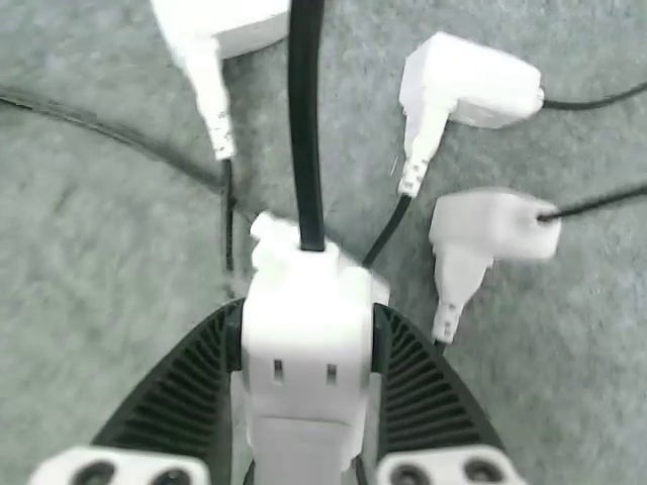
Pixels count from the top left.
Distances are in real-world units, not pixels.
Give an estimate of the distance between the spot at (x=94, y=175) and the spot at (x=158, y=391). Somewhere around 11.4 centimeters.
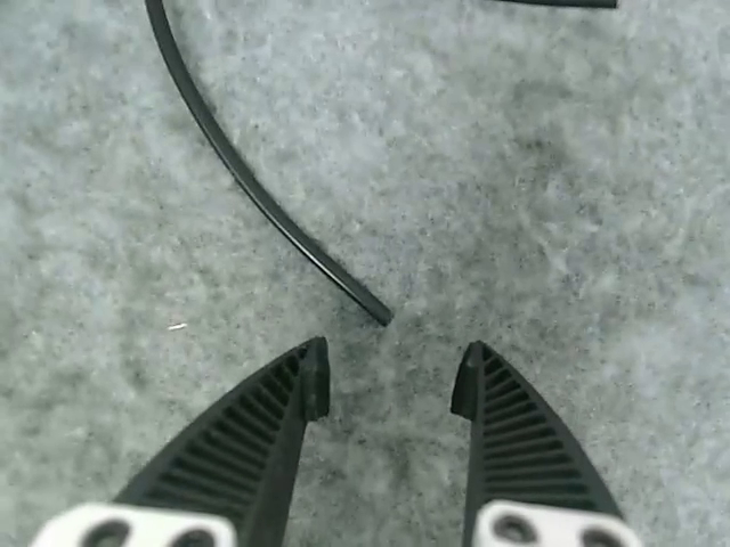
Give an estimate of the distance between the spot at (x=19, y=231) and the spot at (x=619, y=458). Somewhere around 19.0 centimeters.
